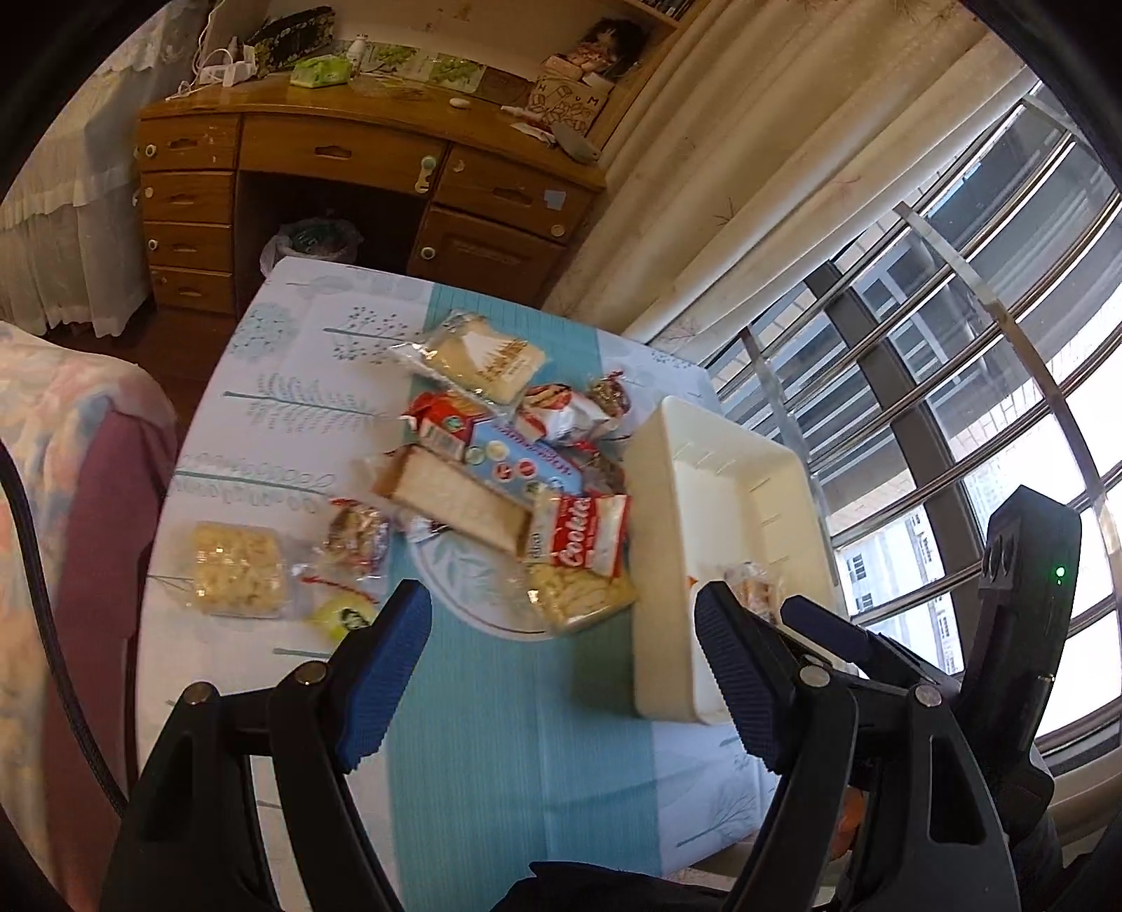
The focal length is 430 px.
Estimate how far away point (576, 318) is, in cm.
68.3
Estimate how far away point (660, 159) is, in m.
0.601
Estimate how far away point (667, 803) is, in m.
0.301
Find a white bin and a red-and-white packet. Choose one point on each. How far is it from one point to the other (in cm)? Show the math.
White bin: pixel (722, 495), depth ≈ 52.4 cm
Red-and-white packet: pixel (578, 533), depth ≈ 34.1 cm
Offset in the image plane ≈ 19.5 cm
Depth offset = 52.4 - 34.1 = 18.3 cm
Distance = √(offset in the image plane² + depth offset²) = √(19.5² + 18.3²) = 26.7 cm
